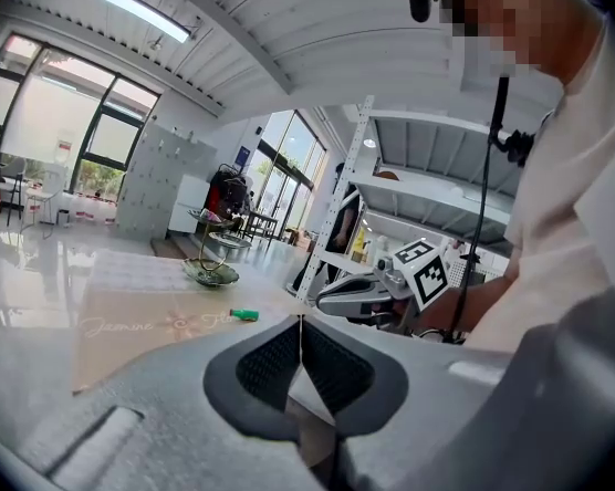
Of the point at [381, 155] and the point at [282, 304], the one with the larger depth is the point at [381, 155].
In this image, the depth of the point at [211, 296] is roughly 0.55m.
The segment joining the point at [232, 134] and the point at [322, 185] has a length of 4.07m.
